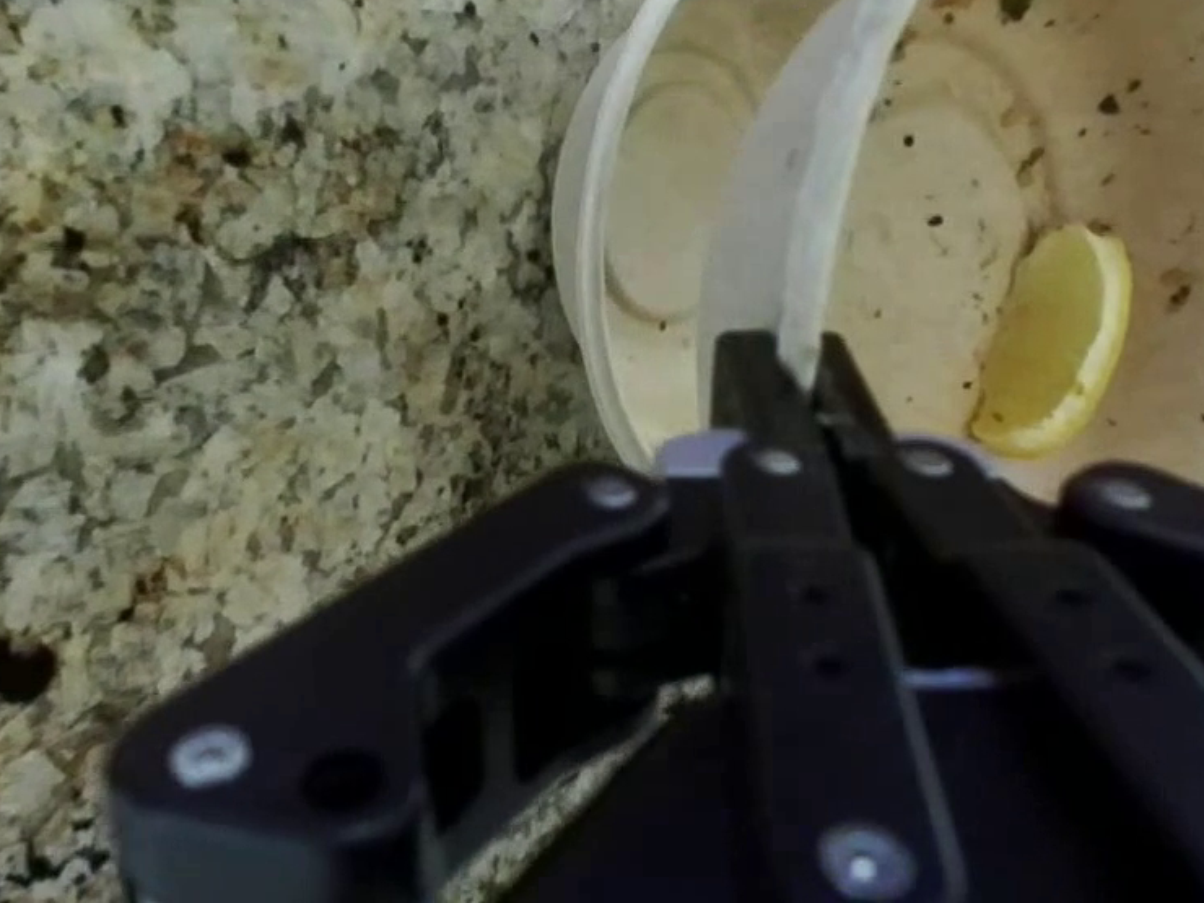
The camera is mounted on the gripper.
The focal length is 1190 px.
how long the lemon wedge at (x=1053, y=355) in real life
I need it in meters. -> 0.055
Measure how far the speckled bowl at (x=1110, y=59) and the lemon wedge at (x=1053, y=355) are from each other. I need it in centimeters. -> 6.9
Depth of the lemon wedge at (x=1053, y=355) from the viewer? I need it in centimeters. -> 27.5
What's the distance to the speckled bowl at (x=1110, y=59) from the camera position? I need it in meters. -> 0.272
